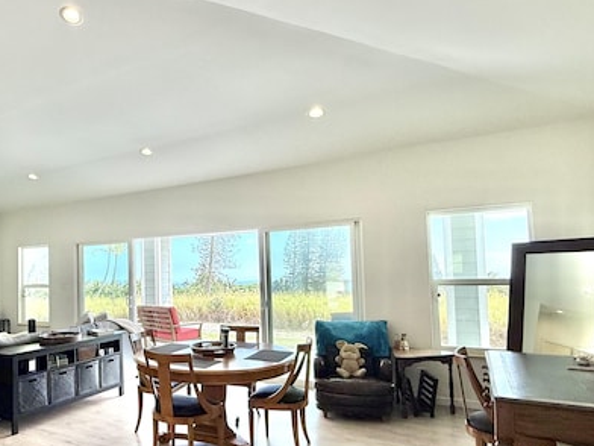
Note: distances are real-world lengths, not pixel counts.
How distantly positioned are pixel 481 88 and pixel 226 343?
3.01 meters

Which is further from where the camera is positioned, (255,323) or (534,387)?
(255,323)

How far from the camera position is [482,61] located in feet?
10.6

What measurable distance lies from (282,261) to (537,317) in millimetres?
2687

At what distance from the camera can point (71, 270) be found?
6.56 metres

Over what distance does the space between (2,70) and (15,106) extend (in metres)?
0.59

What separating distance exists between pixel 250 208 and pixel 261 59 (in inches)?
90.4

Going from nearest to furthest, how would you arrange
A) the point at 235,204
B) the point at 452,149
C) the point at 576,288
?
the point at 576,288, the point at 452,149, the point at 235,204

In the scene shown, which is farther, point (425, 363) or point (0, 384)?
point (425, 363)

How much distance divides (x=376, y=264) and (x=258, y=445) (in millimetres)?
2392

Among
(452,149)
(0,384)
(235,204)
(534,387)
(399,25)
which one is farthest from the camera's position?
(235,204)

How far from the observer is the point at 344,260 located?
500 cm

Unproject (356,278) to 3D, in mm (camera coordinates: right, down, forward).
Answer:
(659, 668, 4894)

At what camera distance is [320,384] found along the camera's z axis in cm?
390

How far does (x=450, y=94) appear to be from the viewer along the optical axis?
154 inches

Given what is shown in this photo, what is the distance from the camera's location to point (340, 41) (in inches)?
128

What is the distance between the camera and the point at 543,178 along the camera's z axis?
435 cm

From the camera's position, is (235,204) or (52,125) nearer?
(52,125)

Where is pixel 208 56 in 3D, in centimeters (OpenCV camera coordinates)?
(-75, -132, 346)

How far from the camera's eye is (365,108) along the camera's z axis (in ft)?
13.5

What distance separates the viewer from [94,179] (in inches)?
225

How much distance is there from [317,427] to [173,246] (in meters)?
3.61

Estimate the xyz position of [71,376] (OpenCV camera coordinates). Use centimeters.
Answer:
(-236, 161, 385)
